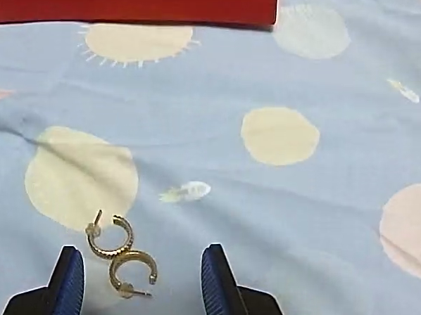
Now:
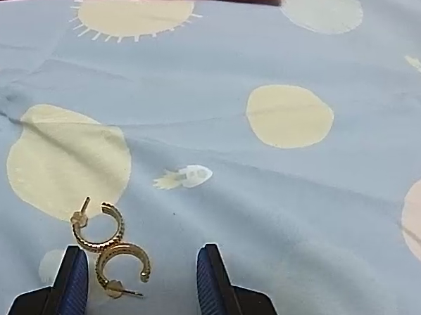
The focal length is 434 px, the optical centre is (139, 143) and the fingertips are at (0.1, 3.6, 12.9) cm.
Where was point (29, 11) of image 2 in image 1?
[39, 36]
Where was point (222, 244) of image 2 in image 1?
[226, 245]
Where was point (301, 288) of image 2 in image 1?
[290, 288]
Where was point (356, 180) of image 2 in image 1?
[339, 193]
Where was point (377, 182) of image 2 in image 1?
[359, 195]
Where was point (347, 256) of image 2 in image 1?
[330, 260]
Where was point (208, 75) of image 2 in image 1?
[206, 99]
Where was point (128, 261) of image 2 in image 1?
[138, 266]
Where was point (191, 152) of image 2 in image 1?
[191, 169]
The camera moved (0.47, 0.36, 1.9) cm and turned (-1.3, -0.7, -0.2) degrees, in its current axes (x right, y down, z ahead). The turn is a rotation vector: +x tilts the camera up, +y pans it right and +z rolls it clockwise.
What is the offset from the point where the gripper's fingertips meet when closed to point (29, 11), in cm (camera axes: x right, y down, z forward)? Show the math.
In image 1: (39, 36)
Lens distortion: too large to triangulate
Estimated depth ~ 23.0 cm
Right of the camera ~ -6.2 cm
Down from the camera ~ -7.4 cm
From the fingertips = (right, down, depth) - fingertips = (-6.2, -7.4, 23.0) - (0.1, 3.6, 12.9) = (-6.3, -11.0, 10.1) cm
Between the fingers? no
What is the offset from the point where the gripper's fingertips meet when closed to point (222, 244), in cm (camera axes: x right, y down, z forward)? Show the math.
In image 1: (226, 245)
Lens distortion: small
Corrected for the turn = (226, 245) rotated by (1.3, 0.7, 0.2) degrees = (231, 235)
Shift in x = 231 - 222 = 9 px, too small to triangulate
Estimated depth ~ 13.6 cm
Right of the camera ~ 2.7 cm
Down from the camera ~ 3.3 cm
From the fingertips = (right, down, depth) - fingertips = (2.7, 3.3, 13.6) - (0.1, 3.6, 12.9) = (2.6, -0.3, 0.7) cm
Between the fingers? maybe
